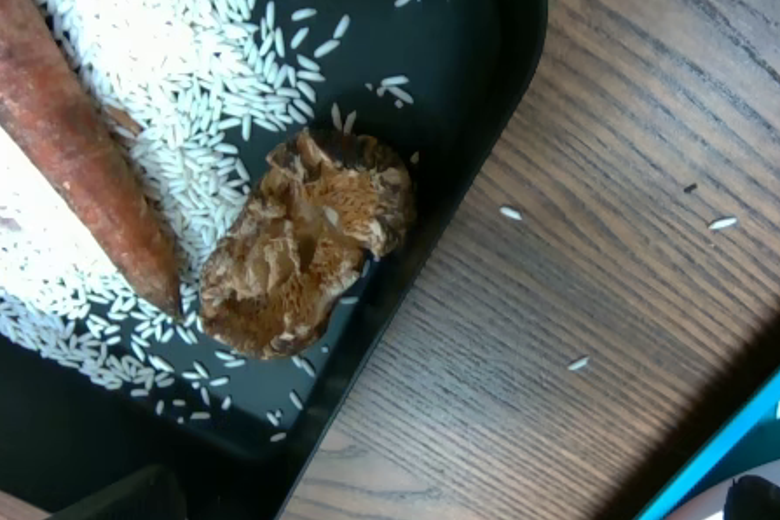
The axial distance from the jaws to the black tray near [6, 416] is 2.7 inches.
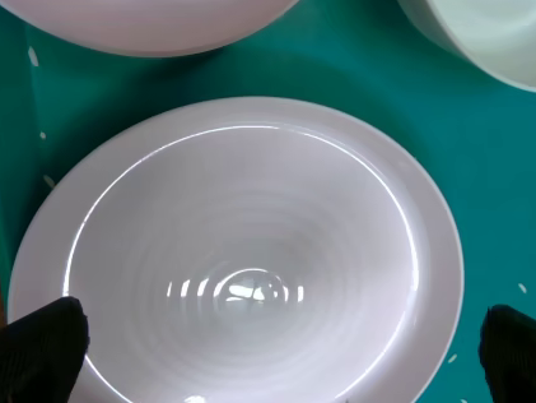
The axial distance from the jaws to the teal tray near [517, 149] is 4.3 inches.
